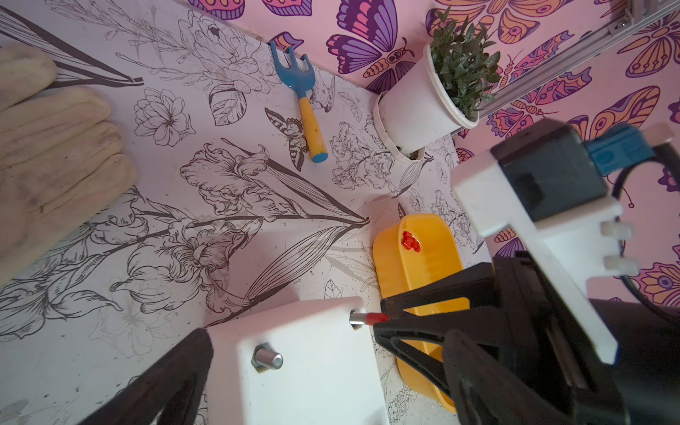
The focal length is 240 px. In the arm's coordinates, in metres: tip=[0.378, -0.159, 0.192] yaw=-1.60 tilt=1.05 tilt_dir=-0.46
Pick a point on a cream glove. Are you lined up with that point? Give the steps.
Cream glove: pixel (67, 171)
Going straight down, the gripper lands at: (260, 338)
Gap right in the picture: about -0.138 m
Gap up in the picture: about 0.112 m
Picture right, in the arm's axes = (cos(yaw), sin(yaw)) = (cos(-1.60), sin(-1.60)) = (-0.029, -1.000)
Picture up, in the arm's axes = (-sin(yaw), cos(yaw)) = (1.000, -0.029)
Move = gap right * picture right + gap up * picture up = -0.138 * (-0.029, -1.000) + 0.112 * (1.000, -0.029) = (0.116, 0.135) m
Target = tip + move = (0.378, -0.159) + (0.116, 0.135) = (0.494, -0.024) m
Length of the move = sqrt(0.116^2 + 0.135^2) = 0.178 m
Lined up (within 0.02 m)? 0.178 >= 0.02, so no
